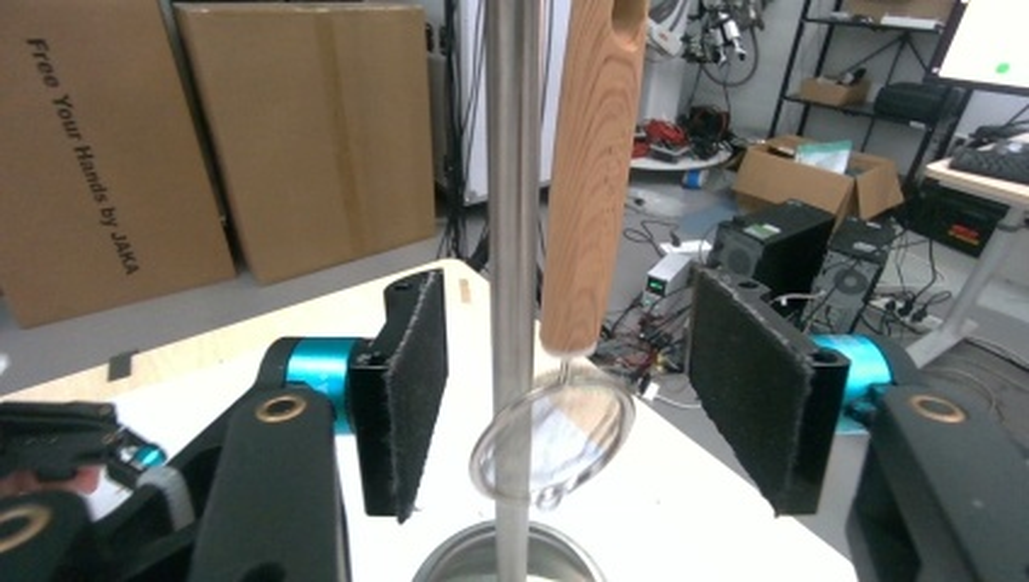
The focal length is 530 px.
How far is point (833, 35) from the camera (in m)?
2.921
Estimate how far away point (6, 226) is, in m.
1.483
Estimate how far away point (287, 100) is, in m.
1.694
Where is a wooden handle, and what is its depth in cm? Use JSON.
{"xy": [605, 47], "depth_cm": 12.1}
